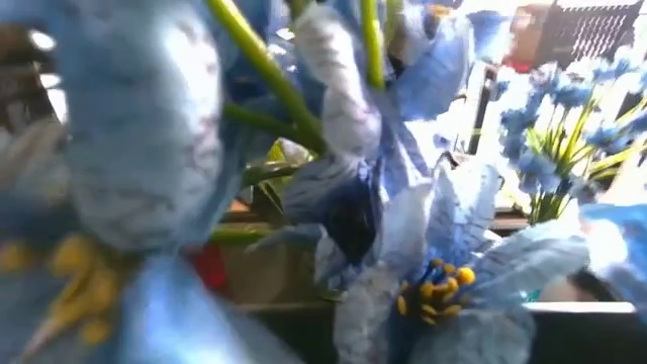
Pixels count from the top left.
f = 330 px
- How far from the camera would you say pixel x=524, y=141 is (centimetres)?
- 32.0 centimetres
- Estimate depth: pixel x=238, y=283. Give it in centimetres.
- 55.7 centimetres
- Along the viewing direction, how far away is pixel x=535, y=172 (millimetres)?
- 331 millimetres
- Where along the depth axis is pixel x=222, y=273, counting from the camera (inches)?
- 21.9 inches
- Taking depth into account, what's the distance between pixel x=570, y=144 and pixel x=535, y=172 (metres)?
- 0.040 metres
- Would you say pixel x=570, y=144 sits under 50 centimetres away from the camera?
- Yes
